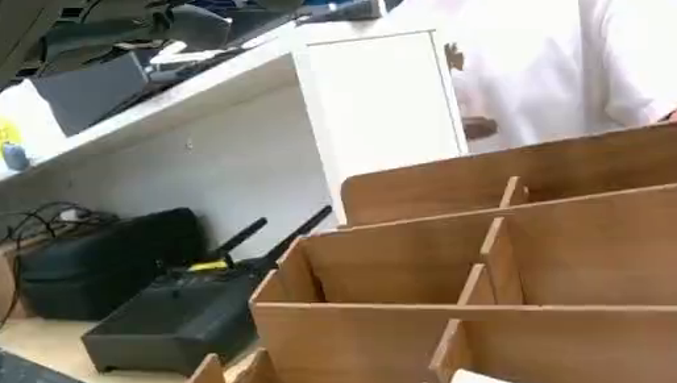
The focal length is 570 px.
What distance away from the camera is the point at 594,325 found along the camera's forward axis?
0.523 feet

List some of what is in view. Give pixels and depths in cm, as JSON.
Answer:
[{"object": "box", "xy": [598, 265], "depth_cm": 20.4}]

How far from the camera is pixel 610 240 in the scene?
0.20 meters

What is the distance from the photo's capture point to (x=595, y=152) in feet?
0.71

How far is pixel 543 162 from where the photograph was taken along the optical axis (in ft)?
0.75

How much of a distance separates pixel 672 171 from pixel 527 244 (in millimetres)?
54

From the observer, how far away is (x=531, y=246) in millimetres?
214

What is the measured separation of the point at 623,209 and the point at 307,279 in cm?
13.6

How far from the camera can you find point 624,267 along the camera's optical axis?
0.653 feet

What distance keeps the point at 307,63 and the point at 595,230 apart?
0.29 meters

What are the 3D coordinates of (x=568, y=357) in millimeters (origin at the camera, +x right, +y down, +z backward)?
(65, 47, -166)

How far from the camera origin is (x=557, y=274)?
212 mm

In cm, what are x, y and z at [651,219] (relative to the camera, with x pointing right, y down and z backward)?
(10.0, 0.9, -19.1)

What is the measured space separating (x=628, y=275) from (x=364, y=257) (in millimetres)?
102

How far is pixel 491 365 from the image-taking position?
181 mm
